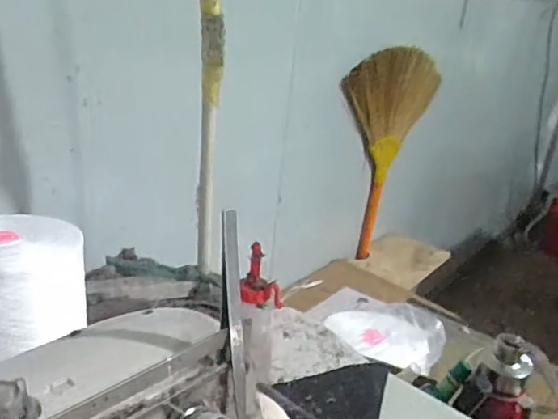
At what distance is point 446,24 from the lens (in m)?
1.47

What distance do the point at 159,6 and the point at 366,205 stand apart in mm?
789

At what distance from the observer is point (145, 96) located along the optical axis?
2.647 feet

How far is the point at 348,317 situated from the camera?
2.806 ft

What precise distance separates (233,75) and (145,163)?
32.1cm

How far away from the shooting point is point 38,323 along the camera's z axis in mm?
461

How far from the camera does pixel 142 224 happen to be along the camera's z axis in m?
0.85

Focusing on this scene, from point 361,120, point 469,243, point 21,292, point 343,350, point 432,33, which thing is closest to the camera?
point 21,292

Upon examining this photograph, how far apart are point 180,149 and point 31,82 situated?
22.2 cm

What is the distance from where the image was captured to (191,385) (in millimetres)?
294

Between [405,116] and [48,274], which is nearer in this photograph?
[48,274]

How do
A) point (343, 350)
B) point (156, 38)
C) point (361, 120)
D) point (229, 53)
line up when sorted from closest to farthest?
1. point (343, 350)
2. point (156, 38)
3. point (229, 53)
4. point (361, 120)

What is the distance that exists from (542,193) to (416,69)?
1399mm

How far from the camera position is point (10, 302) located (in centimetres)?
43.9

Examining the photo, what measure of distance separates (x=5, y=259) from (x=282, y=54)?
2.307ft

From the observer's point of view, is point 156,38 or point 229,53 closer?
point 156,38

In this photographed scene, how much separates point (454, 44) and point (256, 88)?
2.239 feet

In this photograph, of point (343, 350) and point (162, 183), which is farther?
point (162, 183)

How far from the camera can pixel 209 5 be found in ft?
1.82

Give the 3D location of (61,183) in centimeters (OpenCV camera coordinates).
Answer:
(-28.6, -3.4, 75.0)

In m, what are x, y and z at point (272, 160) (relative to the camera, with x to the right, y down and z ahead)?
(-0.012, -0.096, 1.115)

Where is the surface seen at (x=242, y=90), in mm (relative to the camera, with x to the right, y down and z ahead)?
(-69, -225, 1075)

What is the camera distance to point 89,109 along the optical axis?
75.3cm
